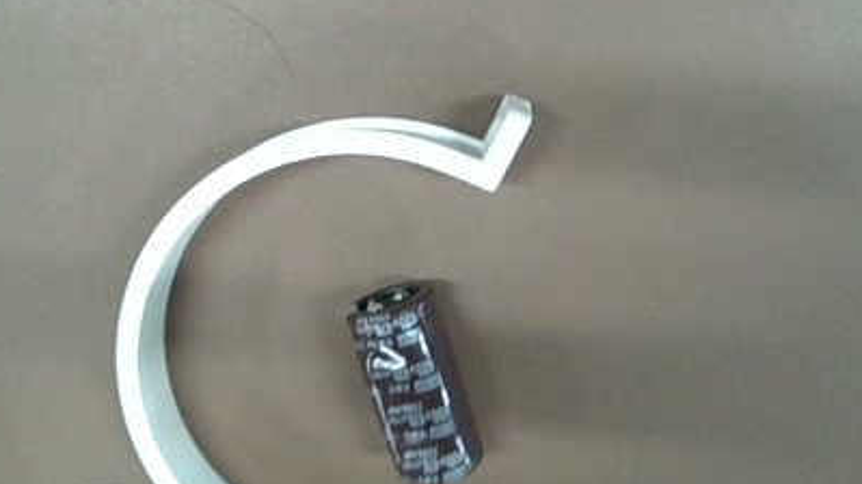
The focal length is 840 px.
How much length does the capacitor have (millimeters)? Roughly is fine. Approx. 66 mm.
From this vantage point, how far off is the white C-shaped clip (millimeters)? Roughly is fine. Approx. 277 mm.
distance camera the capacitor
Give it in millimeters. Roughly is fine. Approx. 262 mm.
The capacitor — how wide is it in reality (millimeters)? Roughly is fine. Approx. 28 mm.
